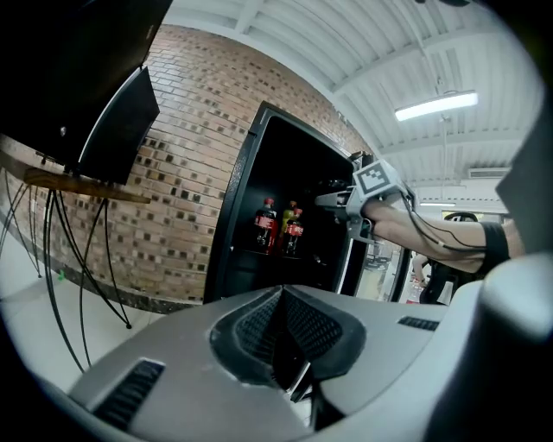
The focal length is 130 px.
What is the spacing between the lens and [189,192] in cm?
70.8

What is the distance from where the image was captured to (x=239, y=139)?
2.766ft

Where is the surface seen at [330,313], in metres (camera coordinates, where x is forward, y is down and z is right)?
(0.062, 0.054, 0.030)

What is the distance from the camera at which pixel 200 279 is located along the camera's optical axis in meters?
0.74

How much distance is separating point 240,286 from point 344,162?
67.3cm

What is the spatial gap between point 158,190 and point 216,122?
603 millimetres

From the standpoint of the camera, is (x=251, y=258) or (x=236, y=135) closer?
(x=251, y=258)

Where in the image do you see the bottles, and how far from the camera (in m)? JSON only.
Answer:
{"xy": [265, 225], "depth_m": 0.389}

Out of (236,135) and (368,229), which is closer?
(368,229)

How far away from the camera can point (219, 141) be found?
0.77 metres

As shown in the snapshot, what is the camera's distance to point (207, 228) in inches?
30.40

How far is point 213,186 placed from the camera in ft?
2.57

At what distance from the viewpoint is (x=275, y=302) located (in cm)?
9.4

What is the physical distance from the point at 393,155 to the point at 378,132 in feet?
2.21

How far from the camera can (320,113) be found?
4.094 ft

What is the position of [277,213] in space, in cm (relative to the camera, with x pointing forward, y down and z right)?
(59.2, -2.6, -0.3)

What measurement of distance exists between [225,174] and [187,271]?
0.68 m

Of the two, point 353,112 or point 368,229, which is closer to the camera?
point 368,229
